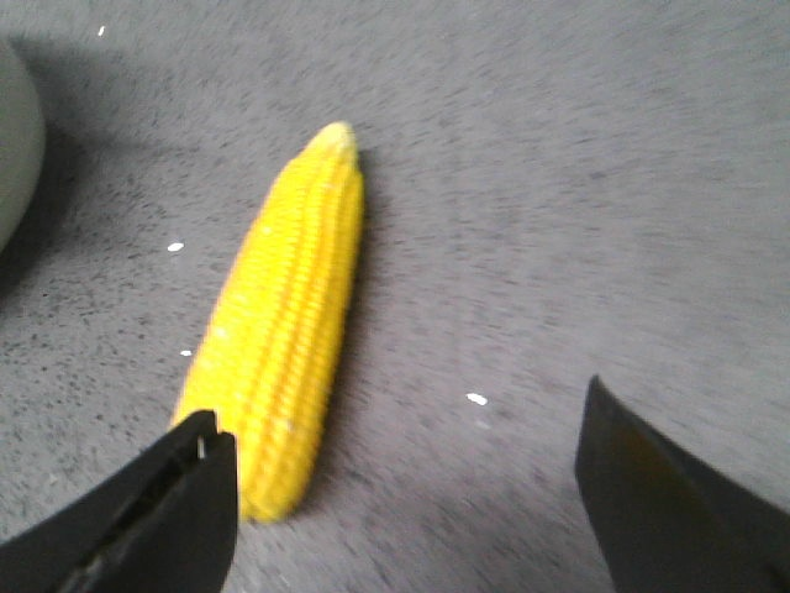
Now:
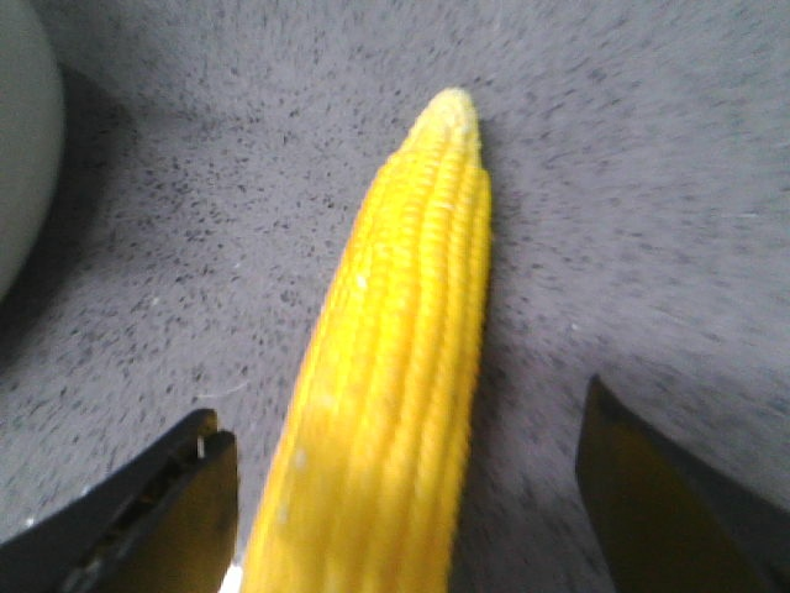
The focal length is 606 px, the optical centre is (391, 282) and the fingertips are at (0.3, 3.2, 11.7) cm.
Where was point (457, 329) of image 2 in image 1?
[327, 269]
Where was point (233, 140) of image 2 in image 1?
[177, 162]
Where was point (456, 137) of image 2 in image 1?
[338, 149]
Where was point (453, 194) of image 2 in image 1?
[332, 179]
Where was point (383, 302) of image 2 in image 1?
[272, 252]
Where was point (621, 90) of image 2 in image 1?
[460, 132]
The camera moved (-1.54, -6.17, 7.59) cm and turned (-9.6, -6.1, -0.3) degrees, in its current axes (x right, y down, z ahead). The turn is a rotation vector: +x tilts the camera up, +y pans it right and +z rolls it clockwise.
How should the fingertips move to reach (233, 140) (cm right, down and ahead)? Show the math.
Match in image 1: (177, 162)
Lens distortion: small
Without the rotation = (177, 162) rotated by (9.6, 6.1, 0.3) degrees = (240, 56)
Disparity in y = 56 - 140 = -84 px
Pixels from centre = 56 - 282 = -226 px
Depth = (focal length * move down - pixels from centre * move ahead) / disparity = (606 * (-6.17) - (-226) * 7.59) / (-84) = (-3739.02 - (-1715.34)) / (-84) = -2023.68 / (-84) = 24.1 cm
Right of the camera = (x - centre x) * depth / focal length = (233 - 391) * 24.1 / 606 = -6.3 cm
Down from the camera = (y - centre y) * depth / focal length = (140 - 282) * 24.1 / 606 = -5.6 cm
From the fingertips = (right, down, depth) - fingertips = (-6.3, -5.6, 24.1) - (0.3, 3.2, 11.7) = (-6.6, -8.8, 12.4) cm
Between the fingers? no
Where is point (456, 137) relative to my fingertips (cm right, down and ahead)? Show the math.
Match in image 1: (338, 149)
Lens distortion: small
Without the rotation = (338, 149) rotated by (9.6, 6.1, 0.3) degrees = (403, 38)
Disparity in y = 38 - 137 = -99 px
Pixels from centre = 38 - 282 = -244 px
Depth = (focal length * move down - pixels from centre * move ahead) / disparity = (606 * (-6.17) - (-244) * 7.59) / (-99) = (-3739.02 - (-1851.96)) / (-99) = -1887.06 / (-99) = 19.1 cm
Right of the camera = (x - centre x) * depth / focal length = (456 - 391) * 19.1 / 606 = 2.0 cm
Down from the camera = (y - centre y) * depth / focal length = (137 - 282) * 19.1 / 606 = -4.6 cm
From the fingertips = (right, down, depth) - fingertips = (2.0, -4.6, 19.1) - (0.3, 3.2, 11.7) = (1.7, -7.8, 7.4) cm
Between the fingers? no
